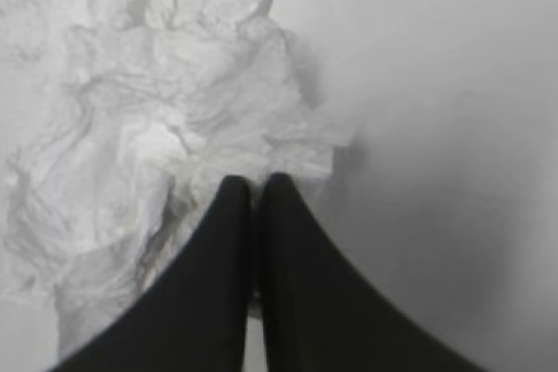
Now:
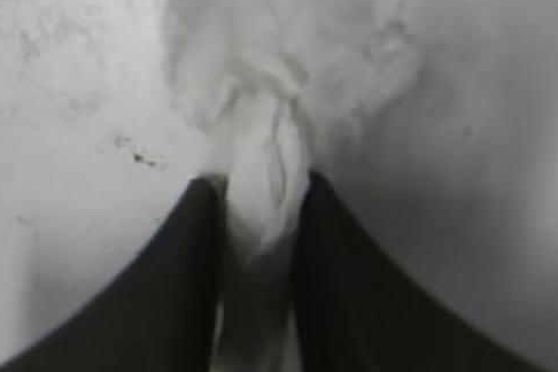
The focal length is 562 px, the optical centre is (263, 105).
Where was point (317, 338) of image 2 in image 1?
on the gripper
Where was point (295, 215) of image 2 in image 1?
moved
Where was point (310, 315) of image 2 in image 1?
on the gripper
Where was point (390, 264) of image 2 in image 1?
on the gripper
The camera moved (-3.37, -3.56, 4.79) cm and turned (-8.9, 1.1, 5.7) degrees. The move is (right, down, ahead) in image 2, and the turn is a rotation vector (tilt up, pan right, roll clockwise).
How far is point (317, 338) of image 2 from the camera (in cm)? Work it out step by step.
Match in image 1: it moves with the camera, so can't triangulate
Depth by eye ≈ 10.0 cm
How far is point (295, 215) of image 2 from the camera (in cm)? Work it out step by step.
Match in image 1: it moved, so can't triangulate
Depth by eye ≈ 10.2 cm
